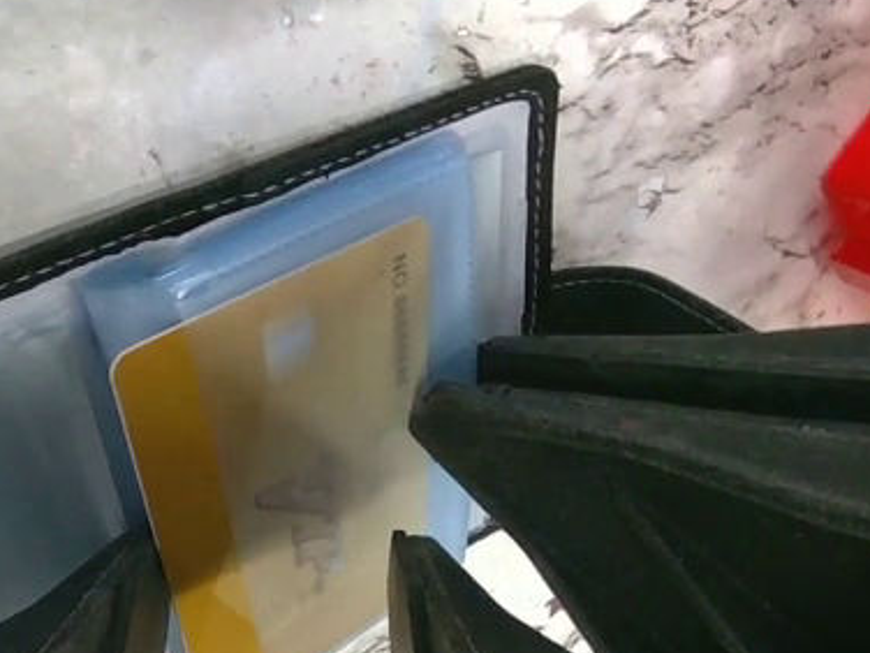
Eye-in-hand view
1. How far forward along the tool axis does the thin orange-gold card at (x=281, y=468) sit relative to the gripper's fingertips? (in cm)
Approximately 0.8 cm.
